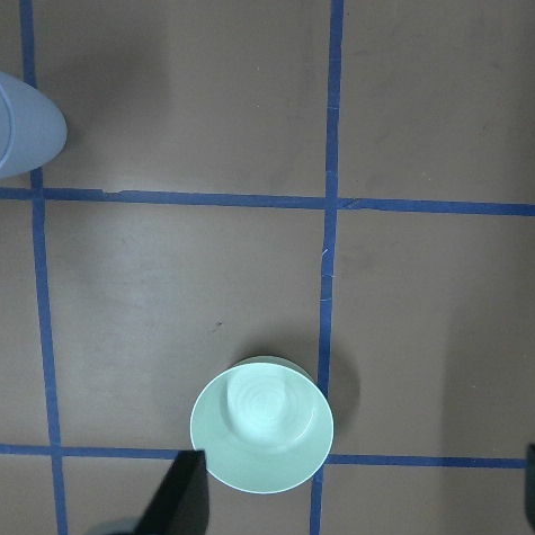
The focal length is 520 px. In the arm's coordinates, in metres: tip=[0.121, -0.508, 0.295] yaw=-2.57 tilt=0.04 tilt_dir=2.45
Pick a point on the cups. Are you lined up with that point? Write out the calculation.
Cups: pixel (1, 128)
Going straight down, the gripper lands at: (334, 285)
Offset right in the picture ≈ -0.212 m
Offset up in the picture ≈ 0.125 m
Picture right, in the arm's axes = (cos(yaw), sin(yaw)) = (cos(-2.57), sin(-2.57)) = (-0.841, -0.541)
Picture up, in the arm's axes = (-sin(yaw), cos(yaw)) = (0.541, -0.841)
Move = offset right · picture right + offset up · picture up = -0.212 · (-0.841, -0.541) + 0.125 · (0.541, -0.841) = (0.246, 0.010) m
New position = tip + move = (0.121, -0.508) + (0.246, 0.010) = (0.367, -0.498) m
Length of the move = √(0.246² + 0.010²) = 0.246 m
Lined up (within 0.02 m)? 0.246 ≥ 0.02, so no
